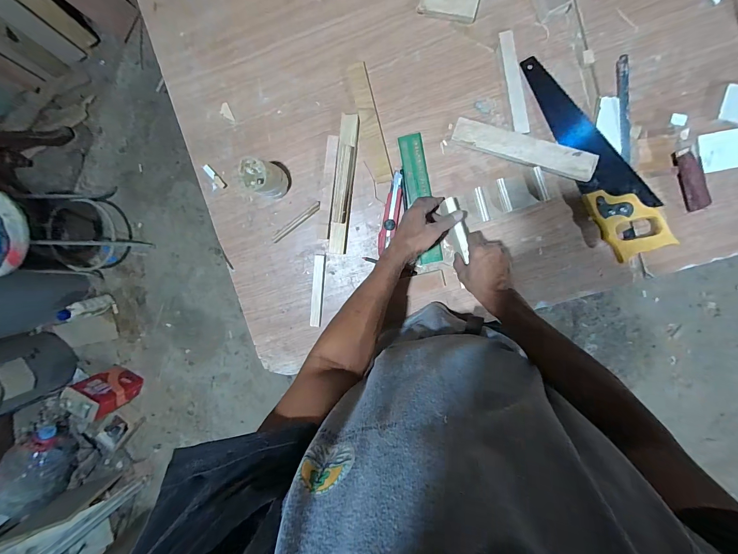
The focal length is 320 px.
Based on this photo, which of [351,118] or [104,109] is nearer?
[351,118]

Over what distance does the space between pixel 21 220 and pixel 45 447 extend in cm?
119.5

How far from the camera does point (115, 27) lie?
1.435m

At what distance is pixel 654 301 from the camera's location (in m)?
1.302

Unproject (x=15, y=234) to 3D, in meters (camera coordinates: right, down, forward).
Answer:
(-1.158, -0.139, 1.050)

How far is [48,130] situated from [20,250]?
2.042 feet

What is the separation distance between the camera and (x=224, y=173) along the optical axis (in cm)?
68.2

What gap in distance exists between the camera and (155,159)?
1490mm

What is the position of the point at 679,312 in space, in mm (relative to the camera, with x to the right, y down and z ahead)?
(1249, 144, 1302)

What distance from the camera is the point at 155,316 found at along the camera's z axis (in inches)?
61.94

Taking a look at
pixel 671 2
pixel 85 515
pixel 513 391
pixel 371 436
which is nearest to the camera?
pixel 371 436

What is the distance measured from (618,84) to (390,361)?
0.628 meters

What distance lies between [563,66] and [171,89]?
0.777 meters

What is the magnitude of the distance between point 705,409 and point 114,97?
9.460 ft

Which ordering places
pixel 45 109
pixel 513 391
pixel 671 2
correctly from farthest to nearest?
1. pixel 45 109
2. pixel 671 2
3. pixel 513 391

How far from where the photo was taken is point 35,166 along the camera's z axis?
4.903 ft

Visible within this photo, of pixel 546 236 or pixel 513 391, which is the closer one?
pixel 513 391

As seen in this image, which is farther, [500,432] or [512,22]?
[512,22]

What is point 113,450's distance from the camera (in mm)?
1668

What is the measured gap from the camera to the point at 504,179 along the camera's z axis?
0.607 m

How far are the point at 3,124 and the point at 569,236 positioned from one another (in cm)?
232.0

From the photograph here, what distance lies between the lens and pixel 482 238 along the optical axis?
641 mm

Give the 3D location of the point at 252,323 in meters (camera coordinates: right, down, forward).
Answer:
(-0.255, 0.102, 0.702)
